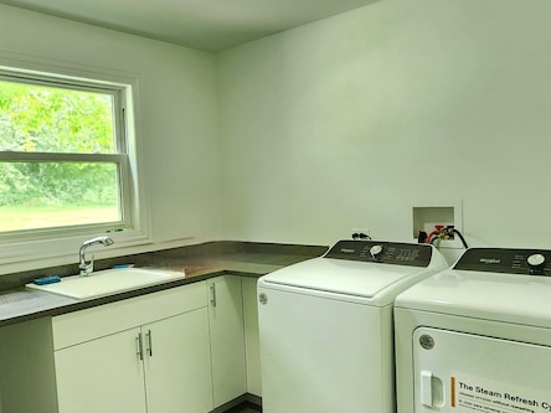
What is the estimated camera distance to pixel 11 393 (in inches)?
81.6

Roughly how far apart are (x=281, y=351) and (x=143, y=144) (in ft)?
5.10

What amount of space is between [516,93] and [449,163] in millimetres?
412

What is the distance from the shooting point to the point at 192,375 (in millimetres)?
2412

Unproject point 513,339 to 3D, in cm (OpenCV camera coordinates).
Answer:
(79, 44, 158)

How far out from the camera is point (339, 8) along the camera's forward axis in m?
2.63

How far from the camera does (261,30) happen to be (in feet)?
9.55

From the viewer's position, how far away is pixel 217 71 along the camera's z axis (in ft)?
11.0

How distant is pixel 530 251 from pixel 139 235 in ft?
6.83

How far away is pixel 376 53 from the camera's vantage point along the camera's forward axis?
8.59ft

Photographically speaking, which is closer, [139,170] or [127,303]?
[127,303]

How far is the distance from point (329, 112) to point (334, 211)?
595 mm

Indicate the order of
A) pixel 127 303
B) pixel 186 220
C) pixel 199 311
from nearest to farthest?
pixel 127 303 < pixel 199 311 < pixel 186 220

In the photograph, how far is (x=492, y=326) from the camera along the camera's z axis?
162cm

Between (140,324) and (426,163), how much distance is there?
1672 mm

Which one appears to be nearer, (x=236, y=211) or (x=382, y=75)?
(x=382, y=75)

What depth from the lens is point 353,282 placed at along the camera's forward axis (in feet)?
6.62

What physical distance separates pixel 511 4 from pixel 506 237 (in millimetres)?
1056

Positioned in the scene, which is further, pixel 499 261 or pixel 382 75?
pixel 382 75

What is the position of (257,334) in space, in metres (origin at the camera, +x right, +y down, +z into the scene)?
(-0.11, 0.76, 2.67)

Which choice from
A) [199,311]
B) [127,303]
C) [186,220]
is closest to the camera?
[127,303]

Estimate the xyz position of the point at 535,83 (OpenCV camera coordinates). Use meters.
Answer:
(1.14, -0.54, 2.18)

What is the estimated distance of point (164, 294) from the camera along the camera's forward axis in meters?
2.28
